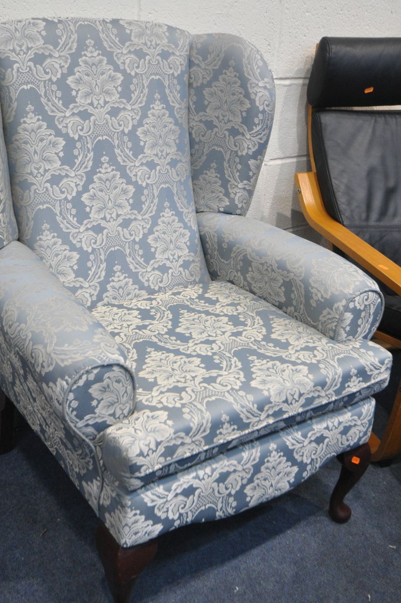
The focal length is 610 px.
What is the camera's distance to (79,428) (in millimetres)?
875

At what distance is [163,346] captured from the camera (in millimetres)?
1120

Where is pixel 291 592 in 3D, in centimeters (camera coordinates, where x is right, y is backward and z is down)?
(17, -114, 54)

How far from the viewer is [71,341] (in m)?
0.86

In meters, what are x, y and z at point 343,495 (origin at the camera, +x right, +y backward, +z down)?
(0.30, -1.27, 0.41)

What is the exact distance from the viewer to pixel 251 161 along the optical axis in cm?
139

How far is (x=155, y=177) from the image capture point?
4.44 feet

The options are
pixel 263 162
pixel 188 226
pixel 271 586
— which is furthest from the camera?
pixel 263 162

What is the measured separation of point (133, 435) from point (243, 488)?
0.26 metres

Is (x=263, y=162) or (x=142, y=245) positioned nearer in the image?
(x=142, y=245)

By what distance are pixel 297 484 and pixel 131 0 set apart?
3.57 feet

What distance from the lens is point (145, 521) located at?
3.01ft

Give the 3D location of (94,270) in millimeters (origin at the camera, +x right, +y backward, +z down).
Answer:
(-226, -1290, -66)

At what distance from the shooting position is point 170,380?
1005mm

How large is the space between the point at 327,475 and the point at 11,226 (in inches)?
35.6

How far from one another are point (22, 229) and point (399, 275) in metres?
0.80

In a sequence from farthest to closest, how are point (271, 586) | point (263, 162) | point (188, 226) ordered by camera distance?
point (263, 162) > point (188, 226) > point (271, 586)

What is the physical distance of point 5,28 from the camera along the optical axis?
114 cm

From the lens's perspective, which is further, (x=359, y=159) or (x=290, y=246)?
(x=359, y=159)

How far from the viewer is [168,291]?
4.49 ft

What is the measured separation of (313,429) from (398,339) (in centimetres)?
42

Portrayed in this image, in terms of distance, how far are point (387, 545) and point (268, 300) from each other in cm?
56

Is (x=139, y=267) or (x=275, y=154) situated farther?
(x=275, y=154)
